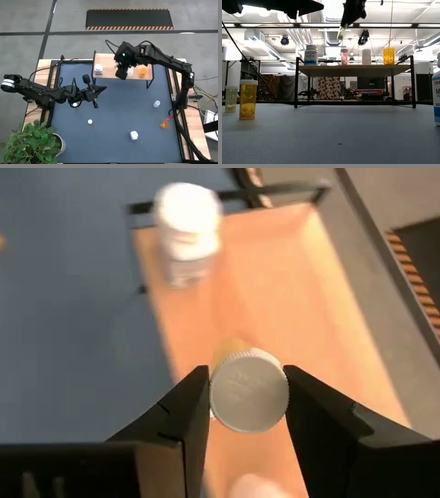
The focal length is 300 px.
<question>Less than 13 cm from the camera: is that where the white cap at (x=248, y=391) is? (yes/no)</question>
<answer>yes</answer>
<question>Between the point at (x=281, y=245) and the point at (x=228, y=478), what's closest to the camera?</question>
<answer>point at (x=228, y=478)</answer>
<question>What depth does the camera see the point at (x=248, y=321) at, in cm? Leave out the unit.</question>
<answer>27.4</answer>
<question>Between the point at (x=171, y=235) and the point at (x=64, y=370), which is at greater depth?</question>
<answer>point at (x=64, y=370)</answer>
